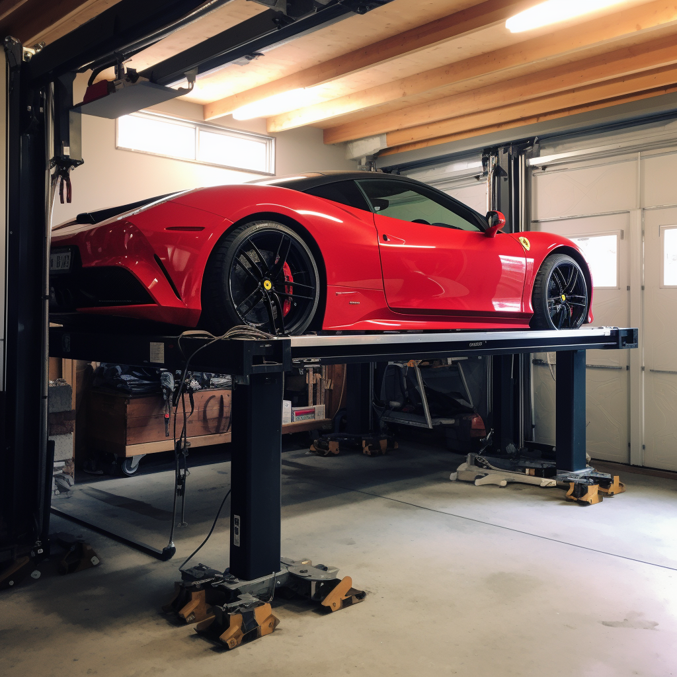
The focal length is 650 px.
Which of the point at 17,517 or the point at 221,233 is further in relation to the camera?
the point at 17,517

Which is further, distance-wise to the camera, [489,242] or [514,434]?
[514,434]

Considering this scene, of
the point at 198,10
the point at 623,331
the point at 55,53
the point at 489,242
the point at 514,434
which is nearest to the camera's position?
the point at 198,10

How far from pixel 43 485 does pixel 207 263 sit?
1663 mm

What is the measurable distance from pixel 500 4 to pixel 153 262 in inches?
121

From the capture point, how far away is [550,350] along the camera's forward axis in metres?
4.85

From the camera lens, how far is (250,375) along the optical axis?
2.87 meters

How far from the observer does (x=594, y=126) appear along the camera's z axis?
6375mm

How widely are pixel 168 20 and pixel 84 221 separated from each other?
1.10 metres

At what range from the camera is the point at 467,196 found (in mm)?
7637

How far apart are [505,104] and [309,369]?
3.34 metres

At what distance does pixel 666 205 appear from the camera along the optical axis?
5.95 m

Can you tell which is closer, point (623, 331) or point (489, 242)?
point (489, 242)

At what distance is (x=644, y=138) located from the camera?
604 cm

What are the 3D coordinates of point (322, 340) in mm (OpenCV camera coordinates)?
(-77, 8, 3074)

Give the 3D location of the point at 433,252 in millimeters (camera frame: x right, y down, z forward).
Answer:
(588, -535, 3998)

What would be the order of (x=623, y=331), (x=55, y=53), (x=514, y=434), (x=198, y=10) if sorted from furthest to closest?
(x=514, y=434), (x=623, y=331), (x=55, y=53), (x=198, y=10)

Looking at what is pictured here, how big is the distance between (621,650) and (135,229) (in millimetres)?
2717

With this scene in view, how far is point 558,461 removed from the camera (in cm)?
550

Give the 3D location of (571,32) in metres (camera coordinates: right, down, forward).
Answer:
(1.75, -2.30, 4.84)

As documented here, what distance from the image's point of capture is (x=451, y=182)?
25.6 ft

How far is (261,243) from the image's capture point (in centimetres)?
329

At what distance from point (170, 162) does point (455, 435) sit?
4.12 metres
